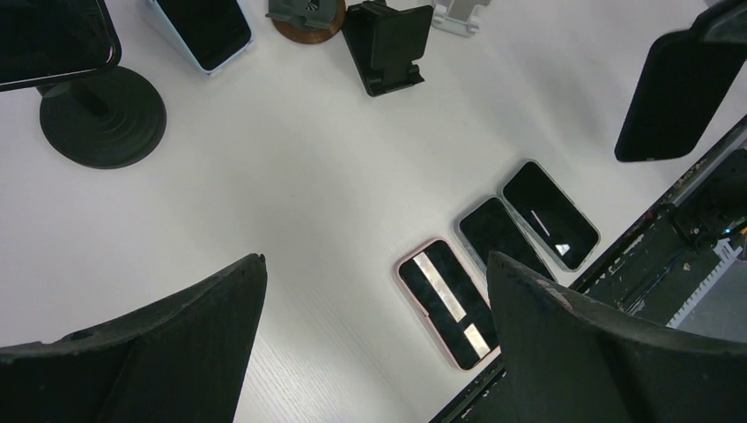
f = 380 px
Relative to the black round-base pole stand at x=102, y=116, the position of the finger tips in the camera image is lower.
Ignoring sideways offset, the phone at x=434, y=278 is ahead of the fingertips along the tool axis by 14 centimetres.
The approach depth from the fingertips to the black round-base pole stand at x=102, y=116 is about 24 centimetres.
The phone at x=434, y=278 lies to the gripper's right.
